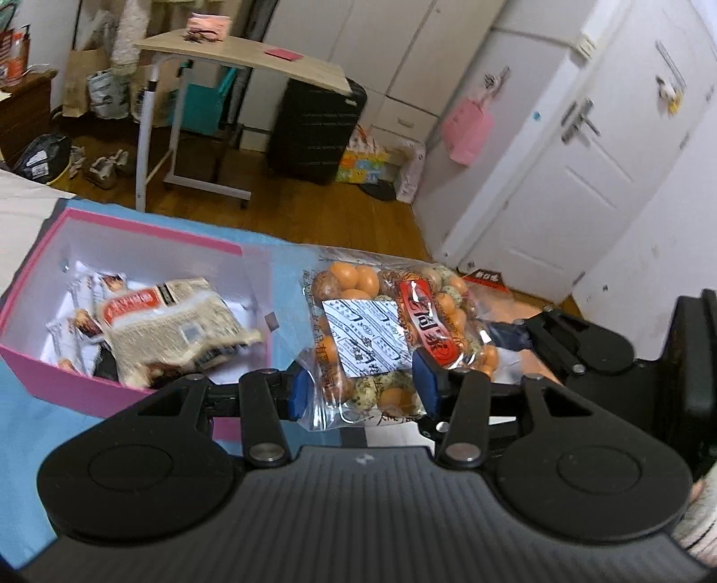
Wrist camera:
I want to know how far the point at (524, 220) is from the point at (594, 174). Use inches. 17.2in
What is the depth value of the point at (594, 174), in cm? 123.6cm
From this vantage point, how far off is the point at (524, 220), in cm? 142.2cm
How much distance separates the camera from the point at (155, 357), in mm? 269mm
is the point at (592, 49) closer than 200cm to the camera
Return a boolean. true
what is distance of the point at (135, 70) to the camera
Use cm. 86.3cm
